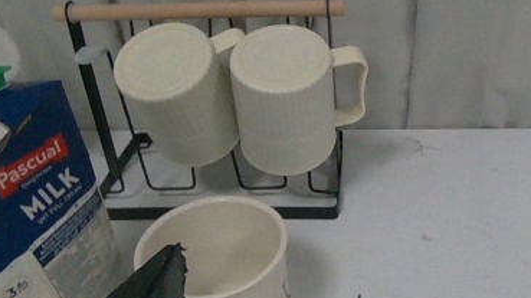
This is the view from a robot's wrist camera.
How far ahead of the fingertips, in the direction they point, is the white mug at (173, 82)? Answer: 0.296 m
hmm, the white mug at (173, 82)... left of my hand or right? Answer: Left
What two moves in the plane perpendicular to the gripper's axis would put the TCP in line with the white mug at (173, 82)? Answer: Left by 0.136 m; down by 0.115 m
